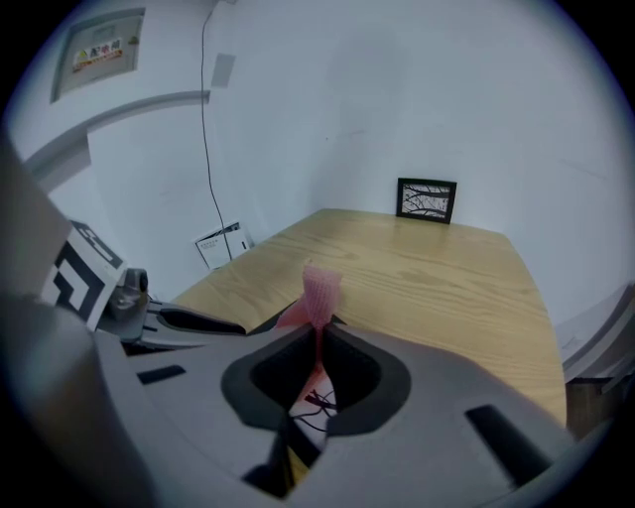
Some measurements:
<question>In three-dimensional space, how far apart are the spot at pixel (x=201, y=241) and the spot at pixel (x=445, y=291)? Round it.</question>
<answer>Best guess: 98 cm.</answer>
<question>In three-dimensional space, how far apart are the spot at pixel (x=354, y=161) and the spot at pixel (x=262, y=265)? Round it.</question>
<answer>Best guess: 39 cm.</answer>
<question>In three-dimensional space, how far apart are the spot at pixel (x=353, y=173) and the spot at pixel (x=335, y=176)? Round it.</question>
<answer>Best guess: 7 cm.</answer>
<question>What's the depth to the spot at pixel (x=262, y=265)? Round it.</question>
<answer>It's about 30 cm away.</answer>
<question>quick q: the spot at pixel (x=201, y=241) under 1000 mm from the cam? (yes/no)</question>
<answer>yes</answer>
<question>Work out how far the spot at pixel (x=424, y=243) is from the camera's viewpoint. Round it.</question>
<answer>About 27 cm.</answer>
